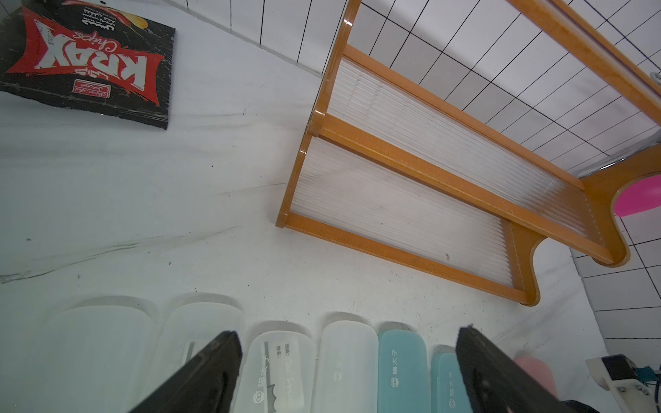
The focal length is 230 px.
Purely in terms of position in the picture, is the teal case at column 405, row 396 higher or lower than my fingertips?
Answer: lower
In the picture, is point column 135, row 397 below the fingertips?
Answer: yes
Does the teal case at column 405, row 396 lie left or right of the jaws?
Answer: right
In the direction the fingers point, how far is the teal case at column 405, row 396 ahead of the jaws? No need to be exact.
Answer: ~10 centimetres
